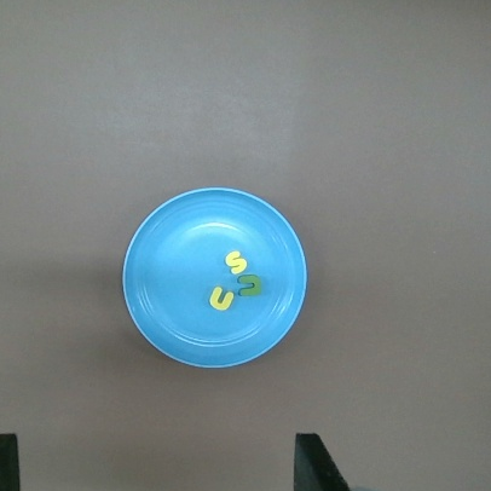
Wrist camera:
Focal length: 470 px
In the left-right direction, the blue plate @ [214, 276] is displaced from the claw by 4 cm to the right.
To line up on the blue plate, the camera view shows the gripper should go up.
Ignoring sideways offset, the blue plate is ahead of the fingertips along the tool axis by 36 cm.
